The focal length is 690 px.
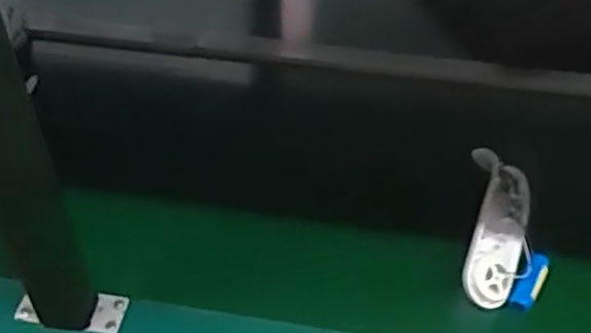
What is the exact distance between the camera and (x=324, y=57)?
2.977 feet

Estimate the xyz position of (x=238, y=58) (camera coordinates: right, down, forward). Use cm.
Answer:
(-7.7, -14.7, 93.9)

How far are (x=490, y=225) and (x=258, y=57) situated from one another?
421 millimetres

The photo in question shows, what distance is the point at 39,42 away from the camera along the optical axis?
1017 millimetres

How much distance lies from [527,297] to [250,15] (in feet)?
2.852

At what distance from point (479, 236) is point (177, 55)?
51.7 centimetres

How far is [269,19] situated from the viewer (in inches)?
52.27

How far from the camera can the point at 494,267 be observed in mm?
622

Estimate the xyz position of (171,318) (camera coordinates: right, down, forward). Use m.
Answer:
(-0.114, 0.139, 0.630)

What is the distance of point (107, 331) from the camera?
620 mm

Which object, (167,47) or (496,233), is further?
(167,47)

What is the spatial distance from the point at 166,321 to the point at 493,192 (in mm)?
337

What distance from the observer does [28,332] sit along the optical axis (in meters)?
0.617

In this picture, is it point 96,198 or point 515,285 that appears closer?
point 515,285

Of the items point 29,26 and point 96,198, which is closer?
point 96,198

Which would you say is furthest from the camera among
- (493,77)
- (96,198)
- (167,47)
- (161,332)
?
(167,47)

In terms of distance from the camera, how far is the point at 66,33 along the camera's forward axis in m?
0.995

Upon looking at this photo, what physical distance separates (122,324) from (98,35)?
0.508 meters

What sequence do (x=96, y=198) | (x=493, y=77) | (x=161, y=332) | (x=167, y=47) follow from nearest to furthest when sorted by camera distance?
(x=161, y=332) < (x=96, y=198) < (x=493, y=77) < (x=167, y=47)

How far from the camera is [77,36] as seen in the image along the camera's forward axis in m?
0.997

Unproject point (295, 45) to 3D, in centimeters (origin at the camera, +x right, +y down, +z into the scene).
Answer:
(0.0, -16.2, 92.8)

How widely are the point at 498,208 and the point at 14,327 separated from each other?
46.8cm

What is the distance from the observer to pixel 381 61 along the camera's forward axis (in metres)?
0.889
